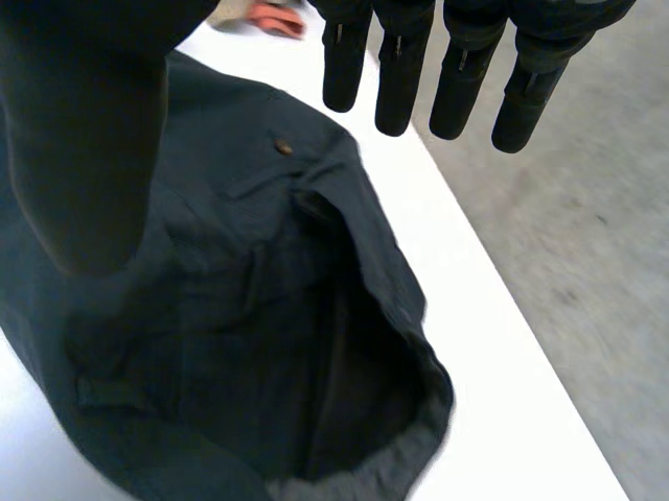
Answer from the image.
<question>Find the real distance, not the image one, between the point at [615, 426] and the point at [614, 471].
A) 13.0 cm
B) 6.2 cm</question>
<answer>B</answer>
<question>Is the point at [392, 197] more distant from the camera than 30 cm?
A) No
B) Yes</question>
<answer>B</answer>
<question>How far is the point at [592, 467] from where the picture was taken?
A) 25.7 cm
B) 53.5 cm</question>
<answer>B</answer>
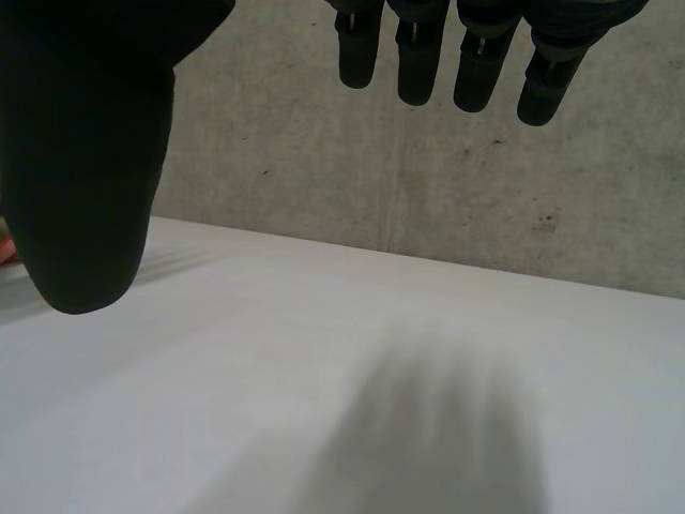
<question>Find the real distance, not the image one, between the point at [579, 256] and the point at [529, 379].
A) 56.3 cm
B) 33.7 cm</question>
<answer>B</answer>
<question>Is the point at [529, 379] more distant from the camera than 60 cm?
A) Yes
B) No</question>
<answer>B</answer>
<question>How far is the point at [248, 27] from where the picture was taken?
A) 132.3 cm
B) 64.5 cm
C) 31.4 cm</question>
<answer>B</answer>
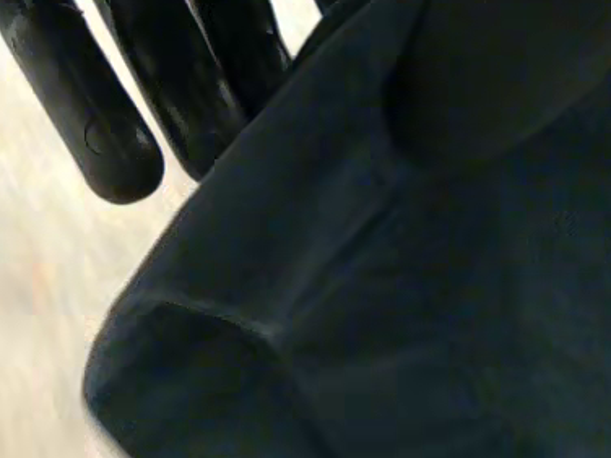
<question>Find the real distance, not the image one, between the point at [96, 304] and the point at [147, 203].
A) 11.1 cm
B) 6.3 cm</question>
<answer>A</answer>
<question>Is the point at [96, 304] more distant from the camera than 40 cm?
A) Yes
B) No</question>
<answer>A</answer>
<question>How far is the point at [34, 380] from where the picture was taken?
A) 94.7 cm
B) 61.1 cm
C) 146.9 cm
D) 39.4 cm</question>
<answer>B</answer>
